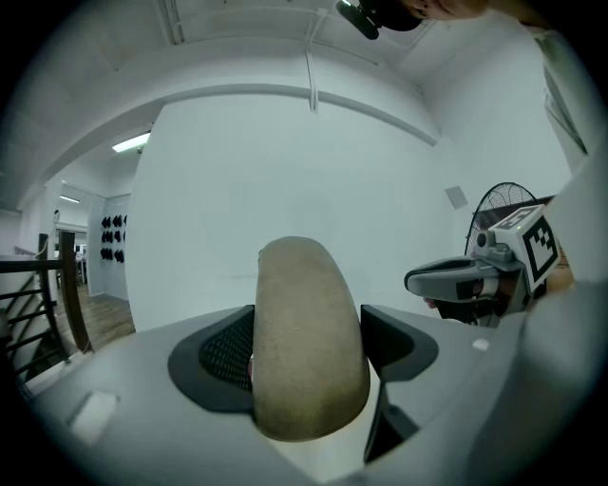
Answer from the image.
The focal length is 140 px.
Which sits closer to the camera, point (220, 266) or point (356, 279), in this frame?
point (220, 266)
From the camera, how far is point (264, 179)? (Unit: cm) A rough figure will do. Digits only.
60
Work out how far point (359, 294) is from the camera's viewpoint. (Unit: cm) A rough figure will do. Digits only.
67
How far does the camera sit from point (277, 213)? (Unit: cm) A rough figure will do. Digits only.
61
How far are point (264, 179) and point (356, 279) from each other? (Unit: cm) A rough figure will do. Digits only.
64
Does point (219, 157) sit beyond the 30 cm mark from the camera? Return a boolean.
true
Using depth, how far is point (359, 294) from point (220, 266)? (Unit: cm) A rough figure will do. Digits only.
66
